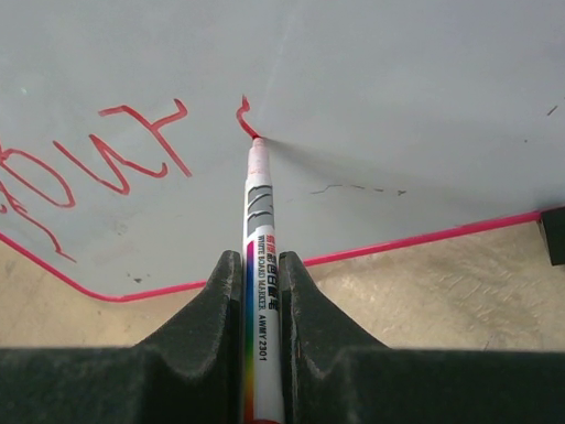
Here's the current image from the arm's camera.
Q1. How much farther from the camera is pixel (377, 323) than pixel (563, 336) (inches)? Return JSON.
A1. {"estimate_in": 1.7}

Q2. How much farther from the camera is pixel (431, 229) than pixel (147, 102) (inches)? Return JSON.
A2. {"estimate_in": 1.6}

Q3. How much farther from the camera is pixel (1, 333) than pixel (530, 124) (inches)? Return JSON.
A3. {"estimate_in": 9.4}

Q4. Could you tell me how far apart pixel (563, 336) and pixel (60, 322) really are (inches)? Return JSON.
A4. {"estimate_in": 13.9}

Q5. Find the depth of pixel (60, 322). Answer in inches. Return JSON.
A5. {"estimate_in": 15.1}

